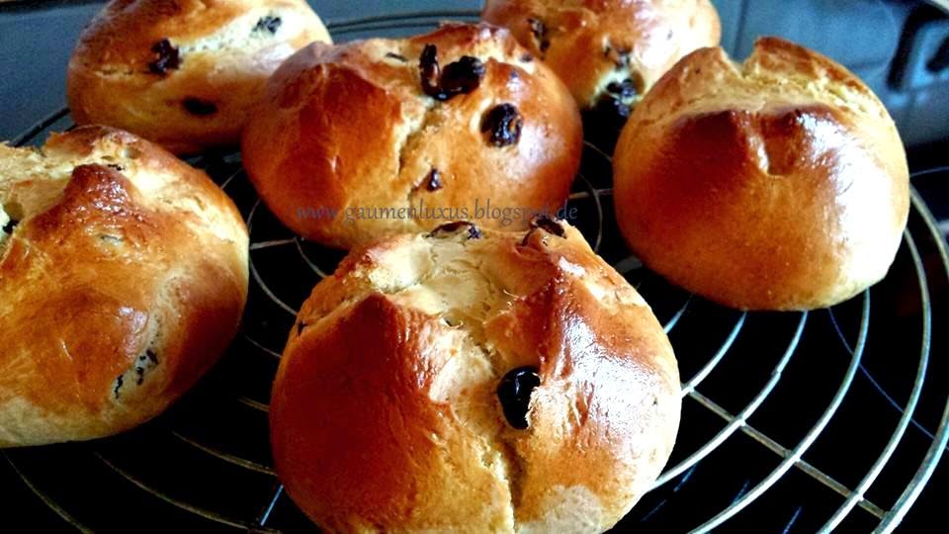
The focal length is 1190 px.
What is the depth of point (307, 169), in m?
0.333
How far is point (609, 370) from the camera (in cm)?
26.9
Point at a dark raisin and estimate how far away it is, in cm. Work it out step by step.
Pixel: (517, 395)
Edges: (512, 425), (523, 367)
Size in pixels = sqrt((523 - 512)^2 + (425 - 367)^2) = 59 px
Physical size: about 1.3 cm
Depth = focal length * physical size / size in pixels = 1190 * 1.3 / 59 = 26.2 cm
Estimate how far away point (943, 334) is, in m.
0.344
